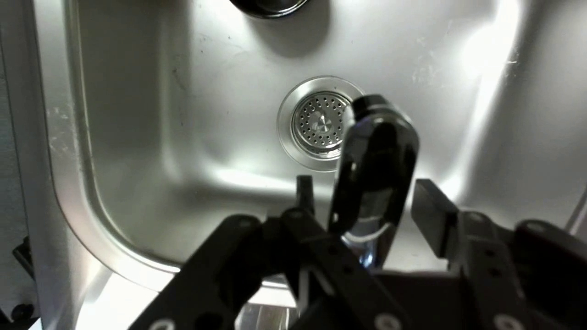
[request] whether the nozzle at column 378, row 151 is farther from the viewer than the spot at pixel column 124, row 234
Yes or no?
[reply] No.
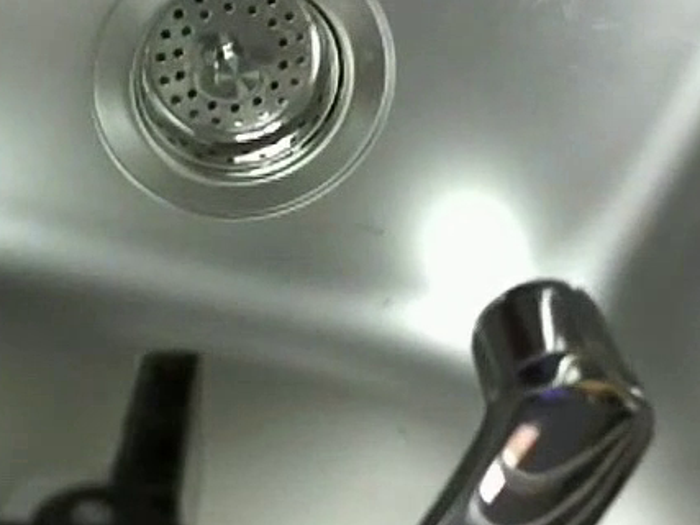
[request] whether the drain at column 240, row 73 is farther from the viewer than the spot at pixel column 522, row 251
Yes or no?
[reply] No.
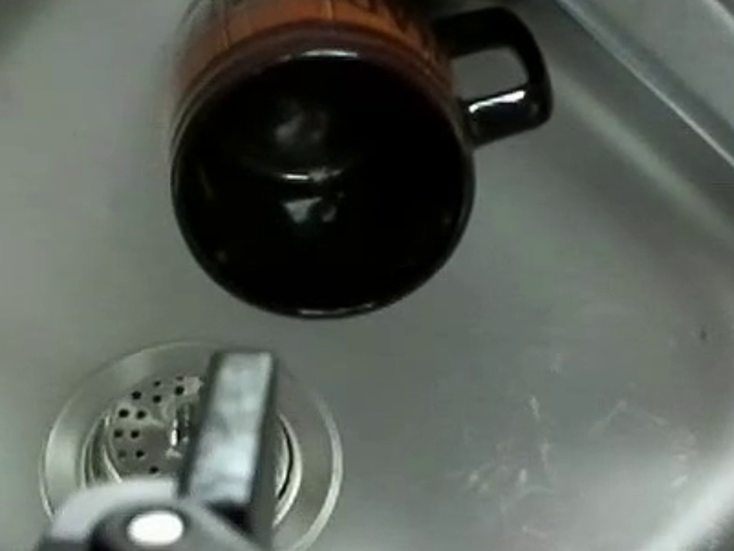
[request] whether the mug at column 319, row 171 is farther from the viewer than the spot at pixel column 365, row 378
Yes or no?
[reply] No.
